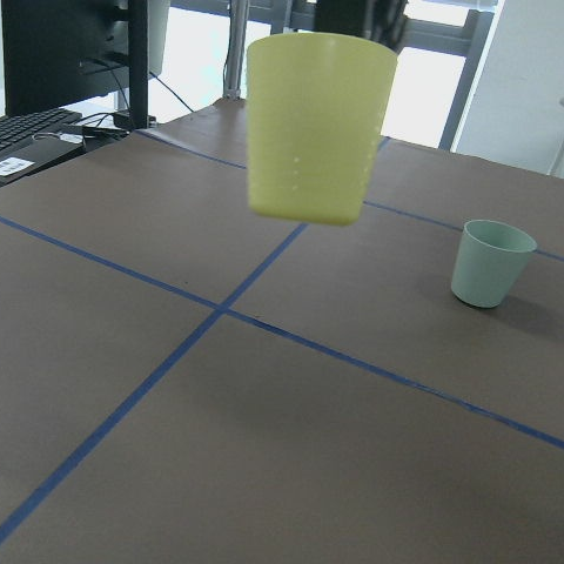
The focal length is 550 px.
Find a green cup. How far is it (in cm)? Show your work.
Location: (496, 249)
Endpoints: (482, 306), (503, 223)
Span in pixels = √((503 - 482)² + (306 - 223)²) = 86 px
Physical span ≈ 10.1 cm
Depth = focal length · physical span / span in pixels = 550 · 10.1 / 86 = 64.6 cm
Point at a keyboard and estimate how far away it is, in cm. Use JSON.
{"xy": [2, 135], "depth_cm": 110.3}
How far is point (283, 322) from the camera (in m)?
0.579
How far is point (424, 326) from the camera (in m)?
0.600
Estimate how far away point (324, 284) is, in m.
0.650
